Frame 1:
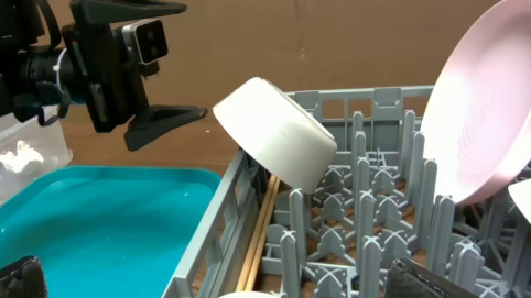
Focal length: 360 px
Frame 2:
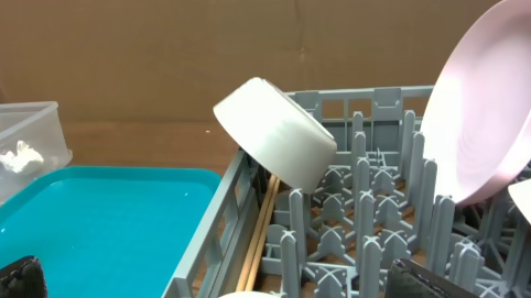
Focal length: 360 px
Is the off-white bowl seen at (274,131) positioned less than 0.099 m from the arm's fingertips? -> No.
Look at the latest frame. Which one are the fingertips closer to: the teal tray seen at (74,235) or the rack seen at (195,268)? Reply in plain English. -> It's the rack that's closer.
